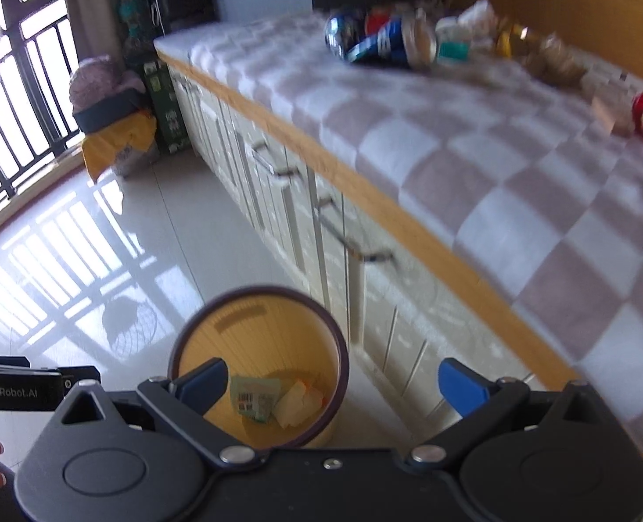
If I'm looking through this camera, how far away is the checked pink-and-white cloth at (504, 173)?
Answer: 0.149 meters
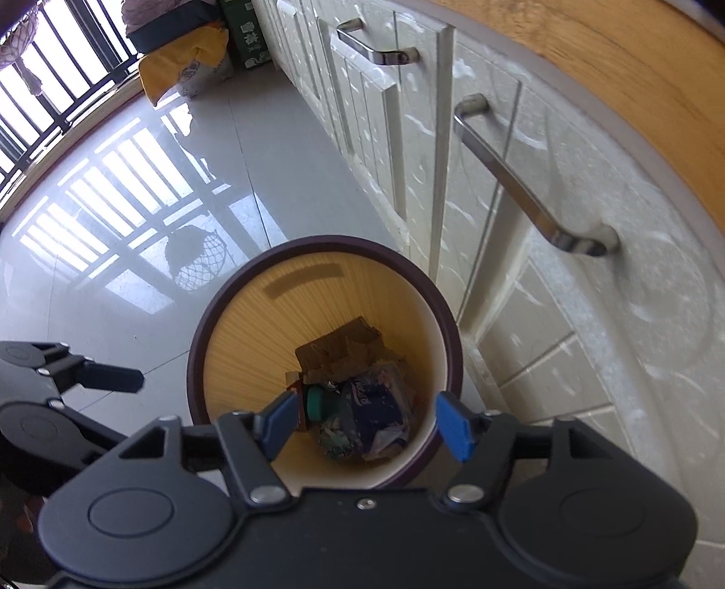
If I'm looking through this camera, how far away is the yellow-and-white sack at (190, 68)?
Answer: 0.809 meters
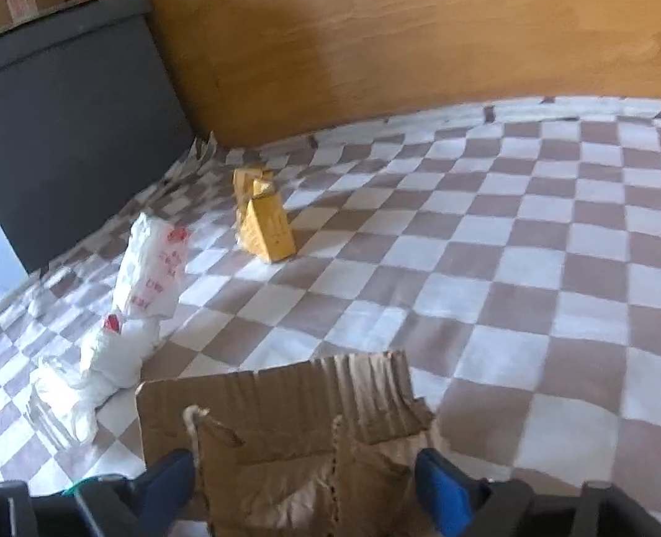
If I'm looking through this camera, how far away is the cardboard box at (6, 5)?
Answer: 0.615 meters
